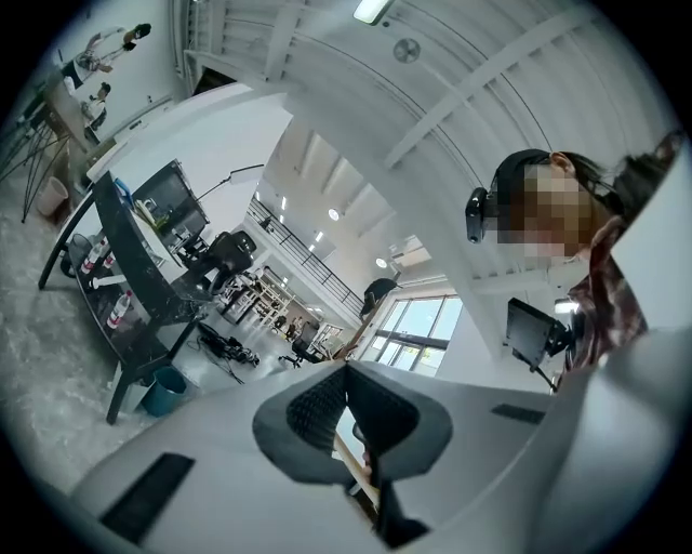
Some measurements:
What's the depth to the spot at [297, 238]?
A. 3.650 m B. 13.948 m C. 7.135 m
C. 7.135 m
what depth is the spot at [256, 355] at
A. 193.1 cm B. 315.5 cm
A. 193.1 cm
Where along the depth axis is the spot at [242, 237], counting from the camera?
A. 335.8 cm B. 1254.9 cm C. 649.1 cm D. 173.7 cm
D. 173.7 cm
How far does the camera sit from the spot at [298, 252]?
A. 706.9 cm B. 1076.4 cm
A. 706.9 cm
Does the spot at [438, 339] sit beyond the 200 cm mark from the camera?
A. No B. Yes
B. Yes
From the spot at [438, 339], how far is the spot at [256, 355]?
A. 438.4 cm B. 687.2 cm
A. 438.4 cm
